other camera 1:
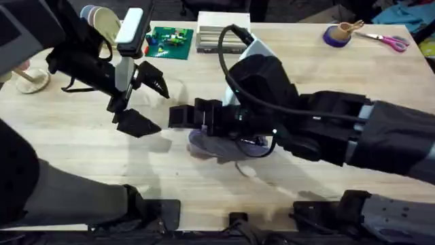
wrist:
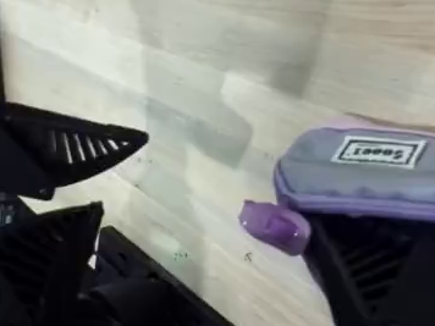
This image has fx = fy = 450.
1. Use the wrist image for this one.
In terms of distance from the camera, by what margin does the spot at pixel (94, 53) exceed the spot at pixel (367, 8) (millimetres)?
199 mm
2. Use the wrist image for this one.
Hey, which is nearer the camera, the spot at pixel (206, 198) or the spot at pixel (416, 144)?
The spot at pixel (416, 144)
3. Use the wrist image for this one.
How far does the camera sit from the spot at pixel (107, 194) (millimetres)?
481 mm
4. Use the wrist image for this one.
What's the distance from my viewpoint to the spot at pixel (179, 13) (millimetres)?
376 mm
